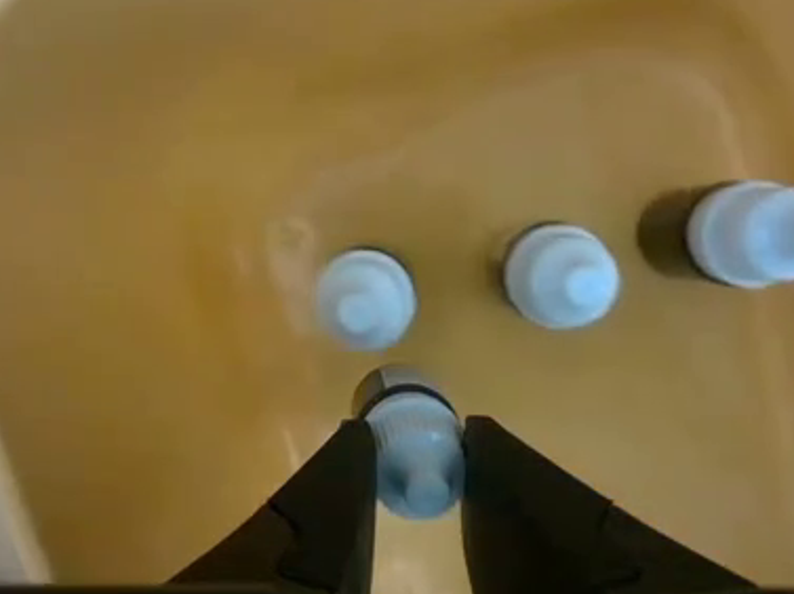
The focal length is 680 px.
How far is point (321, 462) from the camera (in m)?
0.09
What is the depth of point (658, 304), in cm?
14.7
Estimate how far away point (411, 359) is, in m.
0.15
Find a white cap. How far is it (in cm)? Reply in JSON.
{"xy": [561, 276], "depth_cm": 10.9}
